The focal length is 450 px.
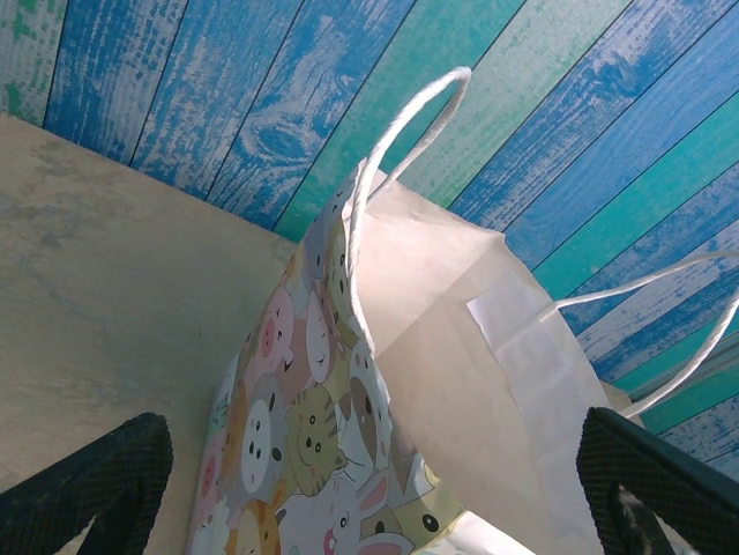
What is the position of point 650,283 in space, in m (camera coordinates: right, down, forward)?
(0.463, 0.010, 0.742)

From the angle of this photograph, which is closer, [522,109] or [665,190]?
[522,109]

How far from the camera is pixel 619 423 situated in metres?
0.082

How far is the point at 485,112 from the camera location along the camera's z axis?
536 millimetres

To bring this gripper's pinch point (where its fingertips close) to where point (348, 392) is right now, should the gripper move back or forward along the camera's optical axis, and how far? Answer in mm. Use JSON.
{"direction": "forward", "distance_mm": 91}

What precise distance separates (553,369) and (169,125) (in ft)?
1.588

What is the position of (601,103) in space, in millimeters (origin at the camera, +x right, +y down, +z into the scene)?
(275, -209, 535)

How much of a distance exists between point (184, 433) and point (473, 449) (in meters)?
0.235

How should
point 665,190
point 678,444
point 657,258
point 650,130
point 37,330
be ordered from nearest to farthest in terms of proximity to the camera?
point 37,330 < point 650,130 < point 665,190 < point 657,258 < point 678,444

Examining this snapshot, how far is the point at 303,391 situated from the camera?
0.222 meters

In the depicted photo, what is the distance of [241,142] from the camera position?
1.773 ft

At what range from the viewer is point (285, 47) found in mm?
474

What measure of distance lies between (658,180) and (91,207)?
2.301ft

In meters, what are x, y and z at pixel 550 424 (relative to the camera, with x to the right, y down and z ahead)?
(0.102, 0.084, 0.256)

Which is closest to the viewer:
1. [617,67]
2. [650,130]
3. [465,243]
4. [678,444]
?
[465,243]

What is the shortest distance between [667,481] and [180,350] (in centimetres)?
41.5

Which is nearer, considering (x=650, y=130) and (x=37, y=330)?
(x=37, y=330)

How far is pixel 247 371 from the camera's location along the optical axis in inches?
11.83

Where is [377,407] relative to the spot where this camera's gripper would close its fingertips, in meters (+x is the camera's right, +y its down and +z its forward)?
(0.001, 0.014, 0.067)

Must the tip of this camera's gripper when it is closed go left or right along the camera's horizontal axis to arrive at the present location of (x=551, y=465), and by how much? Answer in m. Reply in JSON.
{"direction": "right", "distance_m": 0.098}

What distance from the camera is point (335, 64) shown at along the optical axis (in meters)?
0.489

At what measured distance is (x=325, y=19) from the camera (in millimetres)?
459

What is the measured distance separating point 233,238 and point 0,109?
0.928 ft

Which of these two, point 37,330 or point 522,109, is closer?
point 37,330

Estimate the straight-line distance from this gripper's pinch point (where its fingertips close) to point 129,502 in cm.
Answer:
4.8

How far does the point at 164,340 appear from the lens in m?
0.413

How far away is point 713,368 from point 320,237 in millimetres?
941
